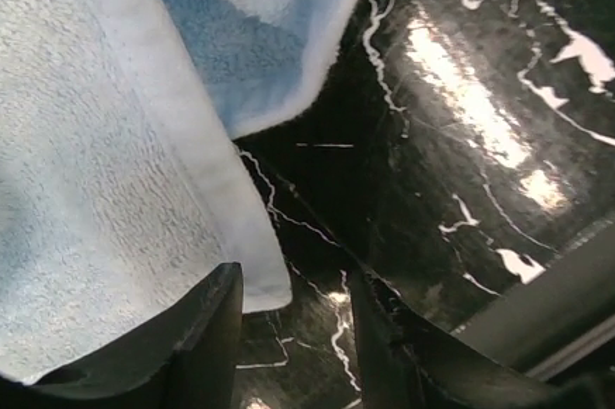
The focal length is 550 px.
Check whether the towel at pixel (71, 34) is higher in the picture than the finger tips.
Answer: yes
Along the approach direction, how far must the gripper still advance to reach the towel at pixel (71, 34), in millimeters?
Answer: ~22 millimeters
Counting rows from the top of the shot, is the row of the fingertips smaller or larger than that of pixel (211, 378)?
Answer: smaller
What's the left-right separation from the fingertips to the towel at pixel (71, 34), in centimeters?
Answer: 4.8 centimeters to the left
